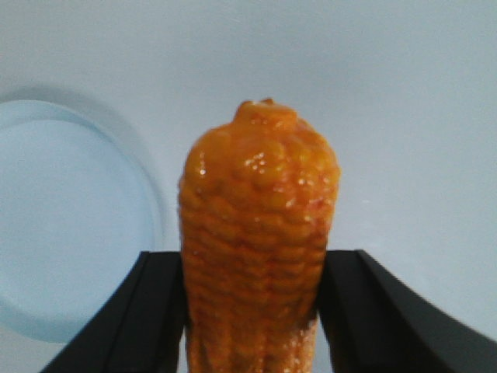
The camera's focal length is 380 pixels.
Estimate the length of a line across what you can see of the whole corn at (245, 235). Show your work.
Actual size ≈ 3.8 cm
Edge pixels: (182, 235), (327, 235)
Size in pixels = 327 - 182 = 145 px
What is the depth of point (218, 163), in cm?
8.9
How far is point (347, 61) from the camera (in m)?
0.258
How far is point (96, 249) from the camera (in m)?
0.295
